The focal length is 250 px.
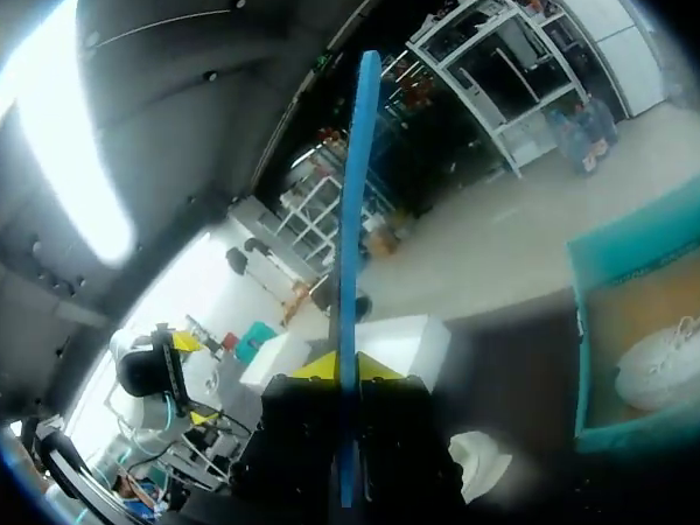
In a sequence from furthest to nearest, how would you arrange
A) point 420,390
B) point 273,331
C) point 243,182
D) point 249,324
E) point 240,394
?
point 243,182, point 249,324, point 273,331, point 240,394, point 420,390

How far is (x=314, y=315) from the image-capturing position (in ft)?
12.701

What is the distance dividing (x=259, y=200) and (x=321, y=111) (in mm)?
2628

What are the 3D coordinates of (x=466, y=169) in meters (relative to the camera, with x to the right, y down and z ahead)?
(1.842, -1.470, 3.404)

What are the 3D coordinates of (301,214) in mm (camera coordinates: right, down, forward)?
(-848, -846, 4201)

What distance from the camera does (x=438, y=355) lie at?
0.515 metres

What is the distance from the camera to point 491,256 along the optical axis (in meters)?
1.736

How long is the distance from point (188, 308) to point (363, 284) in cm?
312.9

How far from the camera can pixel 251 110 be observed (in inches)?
115.85

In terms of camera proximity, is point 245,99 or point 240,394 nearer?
point 240,394

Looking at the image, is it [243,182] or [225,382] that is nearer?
[225,382]

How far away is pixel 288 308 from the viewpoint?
474.0cm

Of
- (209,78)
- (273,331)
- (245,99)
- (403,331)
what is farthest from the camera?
(245,99)

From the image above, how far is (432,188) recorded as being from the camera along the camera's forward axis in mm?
4089

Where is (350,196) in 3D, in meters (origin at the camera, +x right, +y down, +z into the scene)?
(0.000, -0.025, 0.090)

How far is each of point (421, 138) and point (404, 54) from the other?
4.641 feet

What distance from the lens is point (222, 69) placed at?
1946mm

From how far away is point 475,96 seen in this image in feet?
6.305

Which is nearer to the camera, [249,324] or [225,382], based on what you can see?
[225,382]

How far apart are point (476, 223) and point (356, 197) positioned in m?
2.534

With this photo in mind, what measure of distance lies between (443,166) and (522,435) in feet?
13.350

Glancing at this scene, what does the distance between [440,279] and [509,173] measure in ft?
5.276

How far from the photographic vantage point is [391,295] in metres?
2.593
